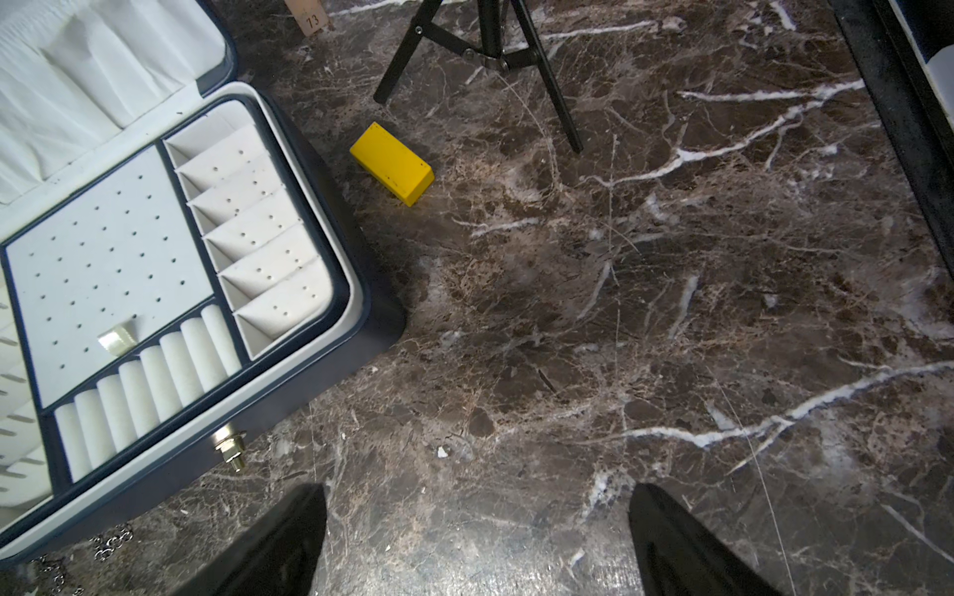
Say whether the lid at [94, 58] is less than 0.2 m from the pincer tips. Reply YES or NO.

NO

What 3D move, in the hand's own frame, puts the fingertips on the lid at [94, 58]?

left: 0.197 m, up: 0.118 m, forward: 0.143 m

